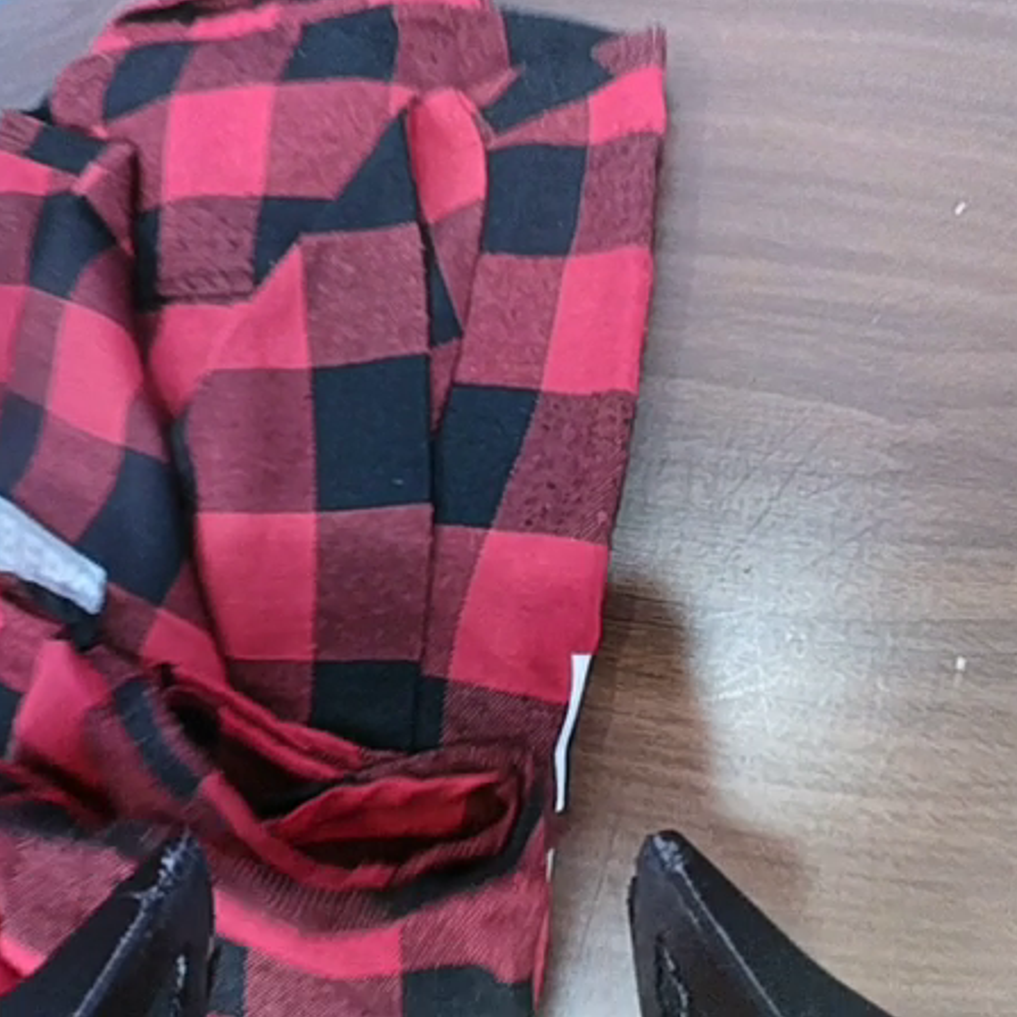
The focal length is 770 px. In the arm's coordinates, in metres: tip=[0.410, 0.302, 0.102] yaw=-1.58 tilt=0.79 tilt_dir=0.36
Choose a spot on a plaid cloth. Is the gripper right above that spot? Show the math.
Plaid cloth: at (290, 371)
Where the gripper would land: (530, 815)
Gap right in the picture ≈ -0.059 m
Gap up in the picture ≈ 0.111 m
Picture right, in the arm's axes = (cos(yaw), sin(yaw)) = (cos(-1.58), sin(-1.58)) = (-0.009, -1.000)
Picture up, in the arm's axes = (-sin(yaw), cos(yaw)) = (1.000, -0.009)
Move = gap right * picture right + gap up * picture up = -0.059 * (-0.009, -1.000) + 0.111 * (1.000, -0.009) = (0.112, 0.058) m
Target = tip + move = (0.410, 0.302) + (0.112, 0.058) = (0.522, 0.360) m
Distance to move = sqrt(0.112^2 + 0.058^2) = 0.126 m
Lined up (within 0.02 m)? 0.126 >= 0.02, so no
